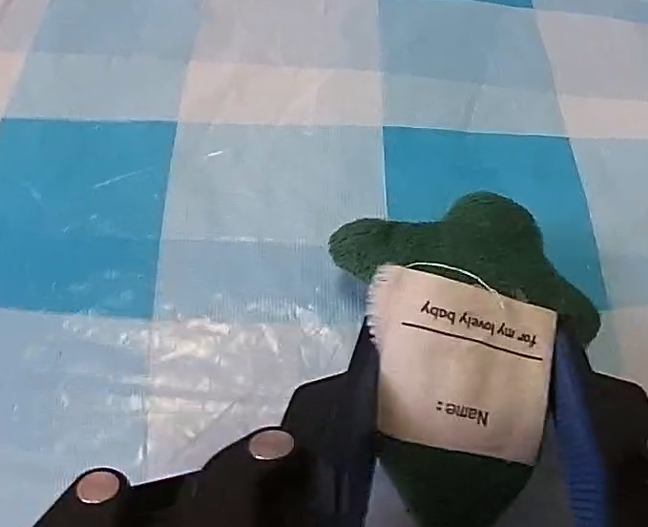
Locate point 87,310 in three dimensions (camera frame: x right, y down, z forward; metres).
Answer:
(-0.056, 0.012, 0.130)

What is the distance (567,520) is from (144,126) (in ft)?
0.466

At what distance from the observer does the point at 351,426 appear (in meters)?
0.091

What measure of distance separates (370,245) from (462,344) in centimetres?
3.2

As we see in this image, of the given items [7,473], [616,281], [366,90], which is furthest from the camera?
[366,90]

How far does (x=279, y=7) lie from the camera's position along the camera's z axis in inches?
6.74

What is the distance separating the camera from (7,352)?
4.91 inches

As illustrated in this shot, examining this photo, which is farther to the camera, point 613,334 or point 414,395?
point 613,334

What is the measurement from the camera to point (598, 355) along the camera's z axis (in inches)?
5.15

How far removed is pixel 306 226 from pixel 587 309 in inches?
2.67

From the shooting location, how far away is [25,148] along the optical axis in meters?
0.146

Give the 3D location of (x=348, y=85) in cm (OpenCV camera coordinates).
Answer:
(0.6, -5.0, 16.0)

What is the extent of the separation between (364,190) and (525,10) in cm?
9.3

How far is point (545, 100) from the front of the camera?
0.532ft

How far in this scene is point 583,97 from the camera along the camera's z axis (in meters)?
0.164

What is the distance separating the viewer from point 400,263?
0.387 feet

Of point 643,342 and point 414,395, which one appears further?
point 643,342

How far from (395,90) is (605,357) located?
9.2cm

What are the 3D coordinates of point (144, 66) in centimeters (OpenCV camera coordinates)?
(-5.4, -5.4, 15.9)

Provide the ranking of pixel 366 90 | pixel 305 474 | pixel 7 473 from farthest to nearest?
pixel 366 90 > pixel 7 473 > pixel 305 474

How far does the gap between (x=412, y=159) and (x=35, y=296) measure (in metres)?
0.103

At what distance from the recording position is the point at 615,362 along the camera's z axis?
5.11 inches

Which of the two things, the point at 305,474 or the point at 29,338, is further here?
the point at 29,338
